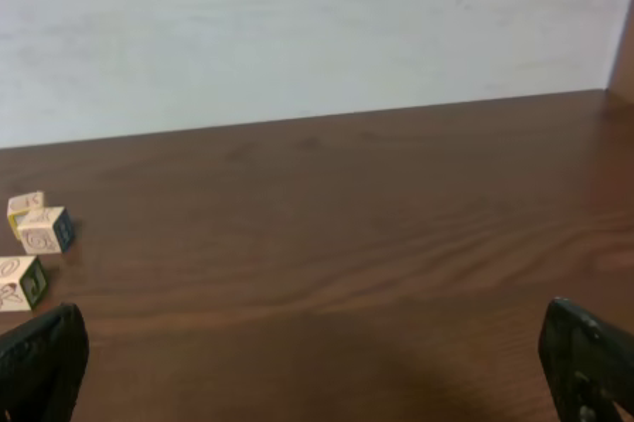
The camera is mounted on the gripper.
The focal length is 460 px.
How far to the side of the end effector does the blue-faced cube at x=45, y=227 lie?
21.8cm to the left
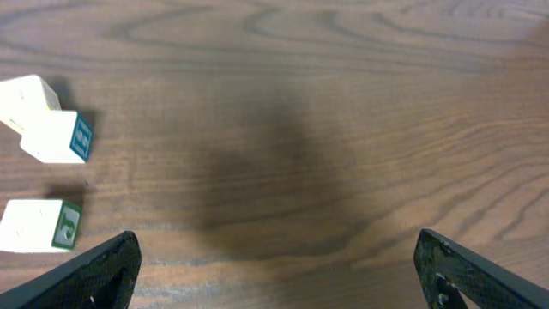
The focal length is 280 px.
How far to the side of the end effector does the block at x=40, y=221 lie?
14.7cm to the left
